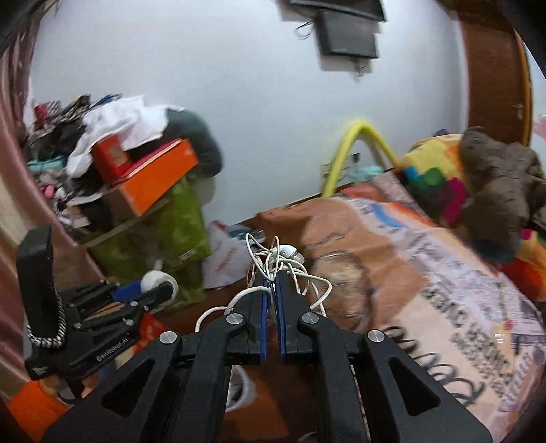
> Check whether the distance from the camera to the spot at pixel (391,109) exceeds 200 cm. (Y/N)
N
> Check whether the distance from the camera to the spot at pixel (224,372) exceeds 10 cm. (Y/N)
N
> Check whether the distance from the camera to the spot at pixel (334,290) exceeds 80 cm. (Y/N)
N
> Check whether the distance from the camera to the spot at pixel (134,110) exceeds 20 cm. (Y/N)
Y
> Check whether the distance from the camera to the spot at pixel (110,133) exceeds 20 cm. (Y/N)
Y
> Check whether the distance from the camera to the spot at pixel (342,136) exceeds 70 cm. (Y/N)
Y
